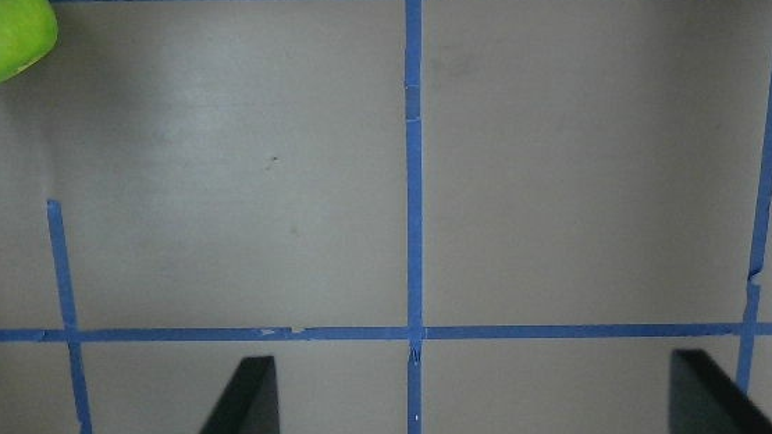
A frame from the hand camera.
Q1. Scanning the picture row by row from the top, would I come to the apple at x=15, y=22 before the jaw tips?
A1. Yes.

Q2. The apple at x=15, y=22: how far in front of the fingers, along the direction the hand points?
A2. The apple at x=15, y=22: 20.9cm.

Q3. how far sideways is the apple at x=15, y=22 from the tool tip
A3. Should be 24.0cm to the left.

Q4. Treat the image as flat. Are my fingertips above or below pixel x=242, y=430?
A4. In the image, the fingertips are above pixel x=242, y=430.

